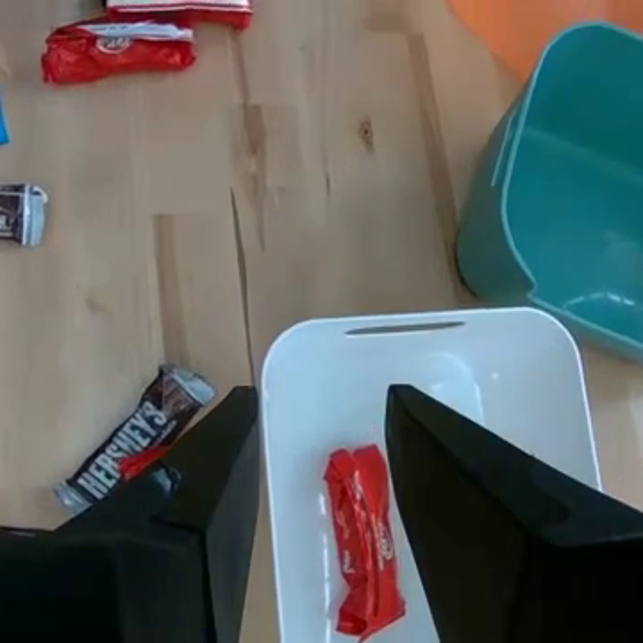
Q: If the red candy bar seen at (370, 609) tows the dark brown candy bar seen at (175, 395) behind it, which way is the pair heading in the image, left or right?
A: right
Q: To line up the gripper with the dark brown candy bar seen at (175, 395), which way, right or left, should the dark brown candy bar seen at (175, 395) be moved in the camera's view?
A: right
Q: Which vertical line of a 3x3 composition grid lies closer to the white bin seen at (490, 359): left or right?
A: right
